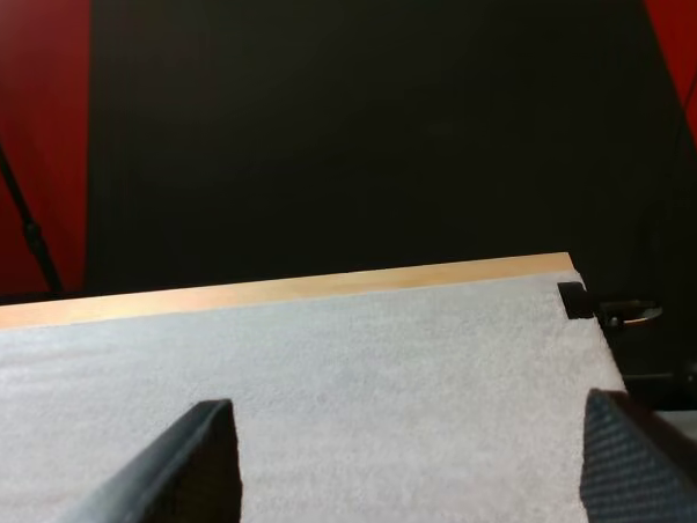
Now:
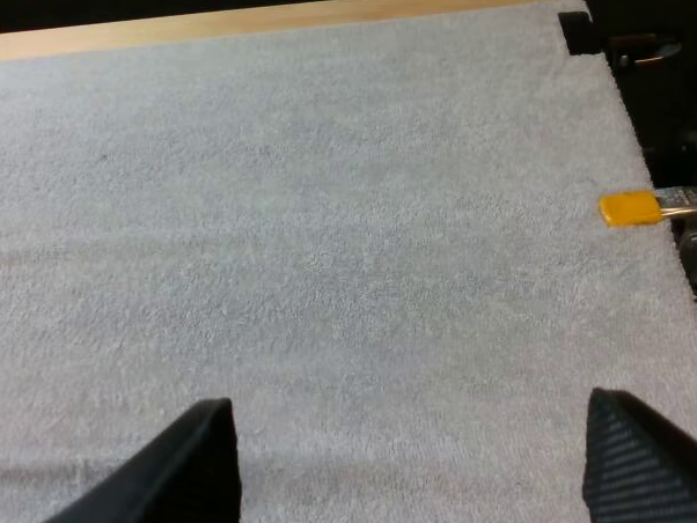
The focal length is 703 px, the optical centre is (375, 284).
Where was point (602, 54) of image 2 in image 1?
[595, 318]
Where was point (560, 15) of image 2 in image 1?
[559, 284]
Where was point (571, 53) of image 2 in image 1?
[569, 317]
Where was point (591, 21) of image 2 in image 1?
[584, 290]
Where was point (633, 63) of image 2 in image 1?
[623, 323]
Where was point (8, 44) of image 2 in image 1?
[113, 306]
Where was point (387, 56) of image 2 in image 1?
[420, 317]
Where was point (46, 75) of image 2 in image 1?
[145, 333]
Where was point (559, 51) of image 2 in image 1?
[560, 315]
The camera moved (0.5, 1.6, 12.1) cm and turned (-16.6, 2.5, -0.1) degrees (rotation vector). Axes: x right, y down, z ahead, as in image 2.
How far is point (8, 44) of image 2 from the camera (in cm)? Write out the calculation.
Same point in image 1: (113, 306)
Lens distortion: small
Corrected for the turn = (113, 306) rotated by (16.6, -2.5, 0.1) degrees = (68, 96)
Disparity in x = 68 − 8 = 60 px
Pixels from centre = 68 − 375 = -307 px
Depth = (focal length × move right − pixels from centre × move ahead) / disparity = (703 × 0.5 − (-307) × 12.1) / 60 = (351.5 − (-3714.7)) / 60 = 4066.2 / 60 = 67.8 cm
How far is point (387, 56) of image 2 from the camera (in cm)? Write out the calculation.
Same point in image 1: (420, 317)
Lens distortion: small
Corrected for the turn = (420, 317) rotated by (16.6, -2.5, 0.1) degrees = (390, 110)
Disparity in y = 110 − 56 = 54 px
Pixels from centre = 110 − 284 = -174 px
Depth = (focal length × move down − pixels from centre × move ahead) / disparity = (703 × 1.6 − (-174) × 12.1) / 54 = (1124.8 − (-2105.4)) / 54 = 3230.2 / 54 = 59.8 cm
